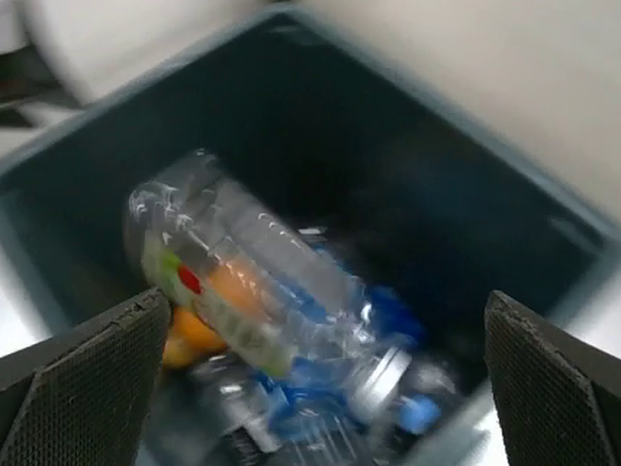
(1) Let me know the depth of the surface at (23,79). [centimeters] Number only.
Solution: 55.3
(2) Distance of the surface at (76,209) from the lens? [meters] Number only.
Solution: 0.419
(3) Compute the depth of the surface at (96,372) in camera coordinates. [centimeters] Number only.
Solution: 11.1
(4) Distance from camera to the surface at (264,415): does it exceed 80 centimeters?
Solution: nope
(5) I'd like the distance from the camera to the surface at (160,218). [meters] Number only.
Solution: 0.435
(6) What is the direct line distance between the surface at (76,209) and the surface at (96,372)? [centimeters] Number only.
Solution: 33.6
